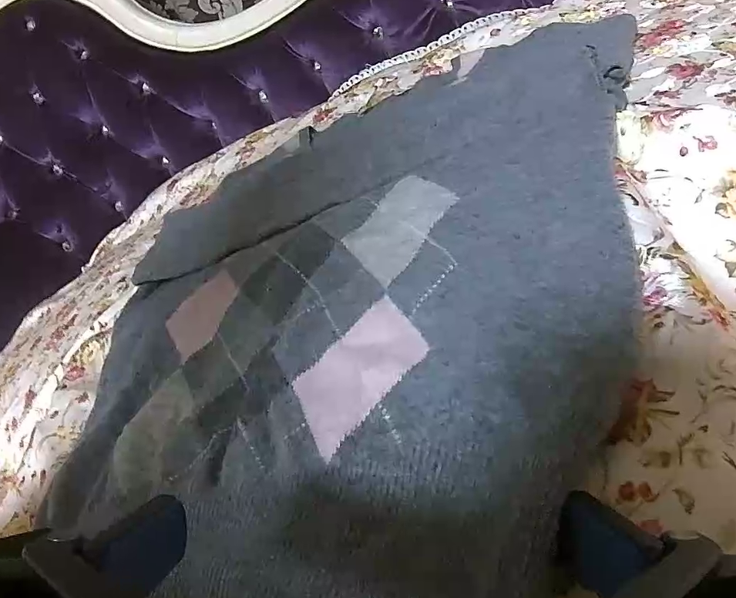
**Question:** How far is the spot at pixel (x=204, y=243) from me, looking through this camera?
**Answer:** Around 43.5 cm.

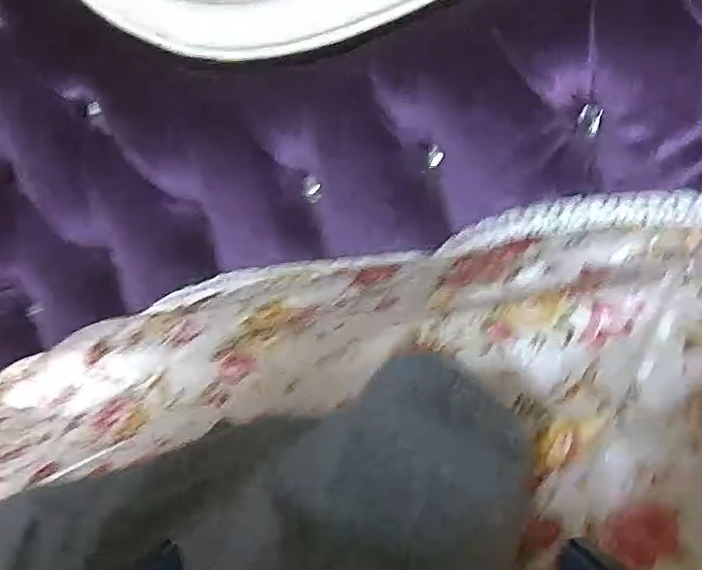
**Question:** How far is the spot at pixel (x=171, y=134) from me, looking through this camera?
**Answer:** Around 48.2 cm.

